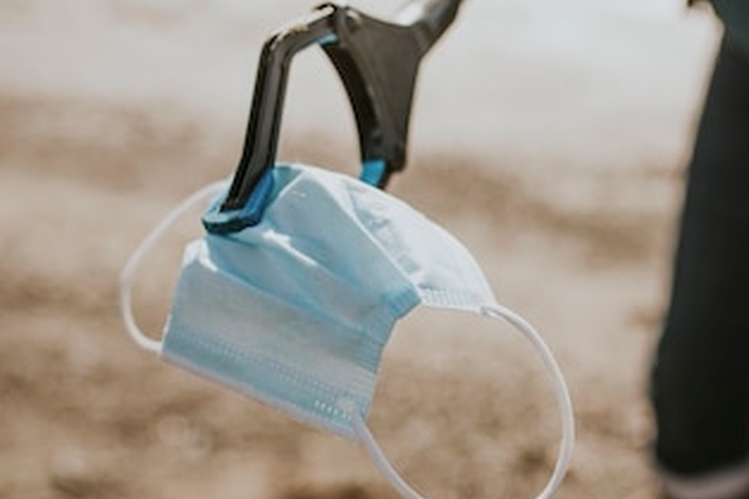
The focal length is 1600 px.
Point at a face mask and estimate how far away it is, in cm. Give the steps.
Pixel: (323, 304)
Opposite edges: (151, 232), (571, 414)
Apparent span = sqrt((571 - 151)^2 + (414 - 232)^2) = 458 px
Physical span ≈ 22.8 cm
Depth = focal length * physical span / apparent span = 1600 * 22.8 / 458 = 79.7 cm
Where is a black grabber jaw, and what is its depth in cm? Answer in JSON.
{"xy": [363, 82], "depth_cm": 82.1}
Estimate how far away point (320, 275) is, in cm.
79.5
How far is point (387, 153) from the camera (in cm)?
84.4
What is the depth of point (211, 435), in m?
1.869
